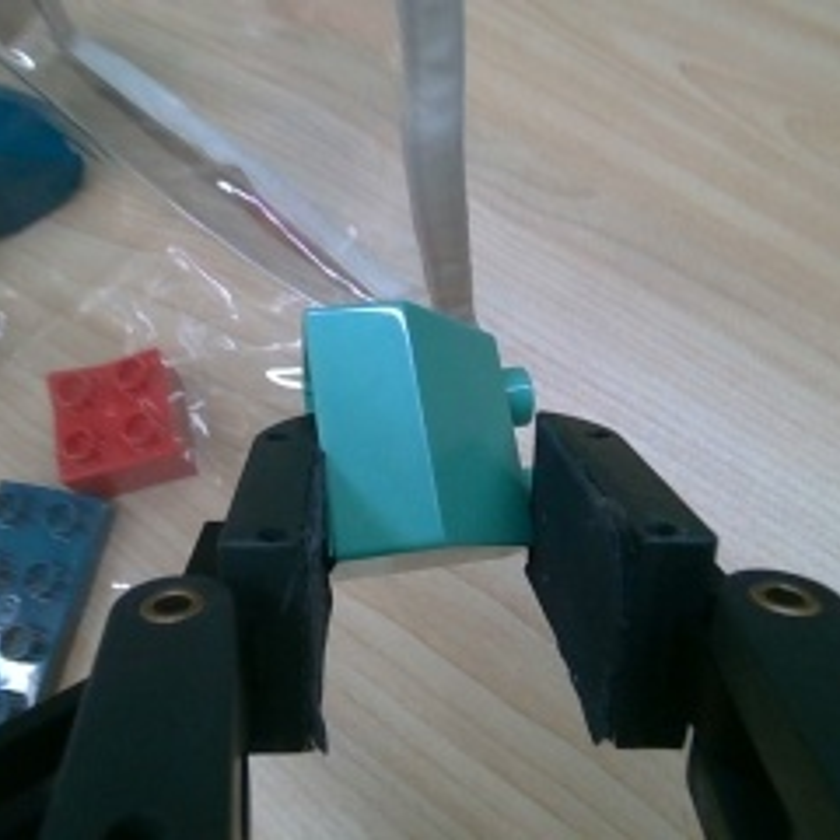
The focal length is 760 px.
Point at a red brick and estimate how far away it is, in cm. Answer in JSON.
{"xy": [117, 421], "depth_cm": 19.8}
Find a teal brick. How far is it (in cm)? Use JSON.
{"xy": [414, 435], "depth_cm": 8.9}
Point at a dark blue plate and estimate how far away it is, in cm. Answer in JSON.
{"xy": [22, 579], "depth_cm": 19.2}
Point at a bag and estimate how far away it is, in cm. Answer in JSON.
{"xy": [155, 159], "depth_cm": 25.4}
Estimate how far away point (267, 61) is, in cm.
26.8
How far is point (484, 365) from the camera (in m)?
0.102
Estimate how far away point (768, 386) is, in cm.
20.7
